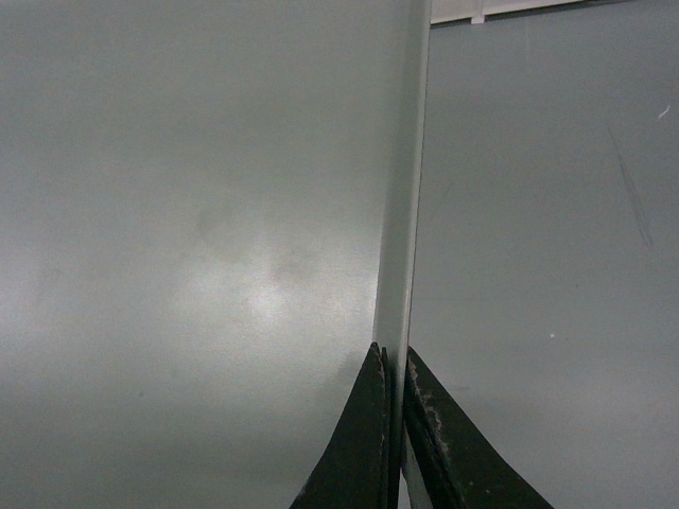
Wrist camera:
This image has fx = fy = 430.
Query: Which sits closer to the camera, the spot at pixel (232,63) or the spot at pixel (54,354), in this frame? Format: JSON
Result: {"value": "spot at pixel (54,354)"}
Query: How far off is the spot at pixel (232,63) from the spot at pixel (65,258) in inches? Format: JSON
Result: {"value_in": 3.4}
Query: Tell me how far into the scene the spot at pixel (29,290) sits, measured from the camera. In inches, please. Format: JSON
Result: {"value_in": 5.2}
